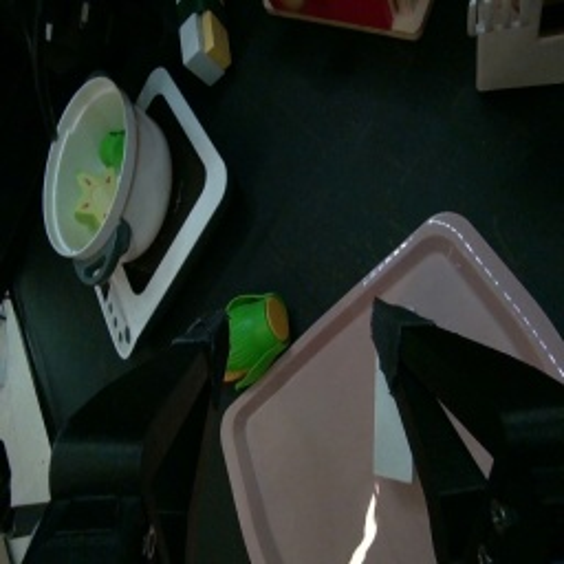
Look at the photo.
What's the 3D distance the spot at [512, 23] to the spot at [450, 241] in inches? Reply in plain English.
Roughly 3.3 inches in a straight line.
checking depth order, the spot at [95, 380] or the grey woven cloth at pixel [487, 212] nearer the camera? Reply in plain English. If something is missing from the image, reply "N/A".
N/A
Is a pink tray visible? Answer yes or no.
yes
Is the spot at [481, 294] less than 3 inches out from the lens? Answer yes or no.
no
